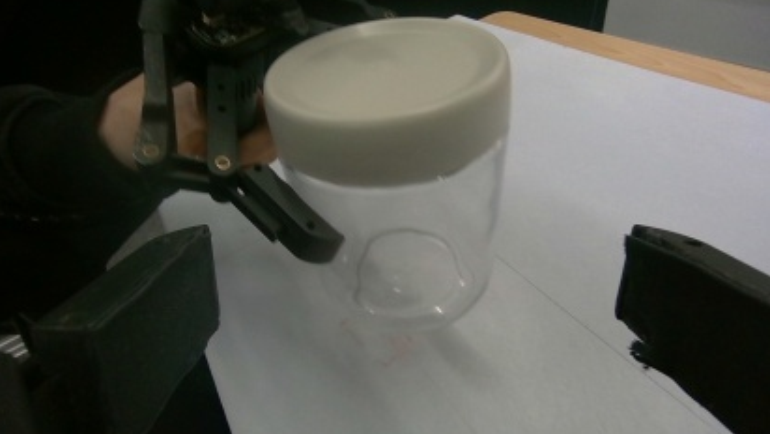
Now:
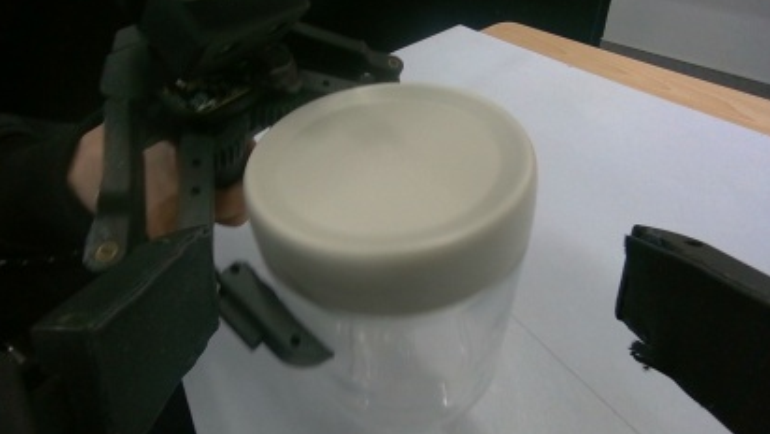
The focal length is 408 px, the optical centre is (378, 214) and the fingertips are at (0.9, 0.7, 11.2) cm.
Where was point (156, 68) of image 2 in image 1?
[183, 9]
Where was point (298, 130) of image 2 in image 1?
[308, 56]
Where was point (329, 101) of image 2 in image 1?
[334, 35]
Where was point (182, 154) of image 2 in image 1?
[208, 83]
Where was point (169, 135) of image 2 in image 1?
[192, 78]
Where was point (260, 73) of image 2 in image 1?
[273, 15]
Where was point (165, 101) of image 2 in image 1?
[193, 36]
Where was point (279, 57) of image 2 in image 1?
[289, 4]
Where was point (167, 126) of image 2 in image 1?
[192, 66]
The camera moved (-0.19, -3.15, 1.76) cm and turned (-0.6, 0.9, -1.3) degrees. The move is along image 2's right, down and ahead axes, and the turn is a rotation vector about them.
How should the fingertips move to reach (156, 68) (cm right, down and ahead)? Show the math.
In image 1: (183, 9)
Lens distortion: small
Without the rotation = (183, 9) rotated by (0.6, -0.9, 1.3) degrees = (179, -2)
Disparity in y = -2 − 68 = -70 px
Pixels from centre = -2 − 214 = -216 px
Depth = (focal length × move down − pixels from centre × move ahead) ÷ disparity = (408 × (-3.15) − (-216) × 1.76) ÷ (-70) = (-1285.2 − (-380.16)) ÷ (-70) = -905.04 ÷ (-70) = 12.9 cm
Right of the camera = (x − centre x) × depth ÷ focal length = (156 − 378) × 12.9 ÷ 408 = -7.0 cm
Down from the camera = (y − centre y) × depth ÷ focal length = (68 − 214) × 12.9 ÷ 408 = -4.6 cm
Offset = (right, down, depth) − fingertips = (-7.0, -4.6, 12.9) − (0.9, 0.7, 11.2) = (-7.9, -5.3, 1.7) cm
Is that point where the fingertips would close? no
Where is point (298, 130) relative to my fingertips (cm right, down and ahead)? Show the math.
In image 1: (308, 56)
Lens distortion: small
Without the rotation = (308, 56) rotated by (0.6, -0.9, 1.3) degrees = (305, 49)
Disparity in y = 49 − 130 = -81 px
Pixels from centre = 49 − 214 = -165 px
Depth = (focal length × move down − pixels from centre × move ahead) ÷ disparity = (408 × (-3.15) − (-165) × 1.76) ÷ (-81) = (-1285.2 − (-290.4)) ÷ (-81) = -994.8 ÷ (-81) = 12.3 cm
Right of the camera = (x − centre x) × depth ÷ focal length = (298 − 378) × 12.3 ÷ 408 = -2.4 cm
Down from the camera = (y − centre y) × depth ÷ focal length = (130 − 214) × 12.3 ÷ 408 = -2.5 cm
Offset = (right, down, depth) − fingertips = (-2.4, -2.5, 12.3) − (0.9, 0.7, 11.2) = (-3.3, -3.2, 1.1) cm
Is that point where the fingertips would close? no
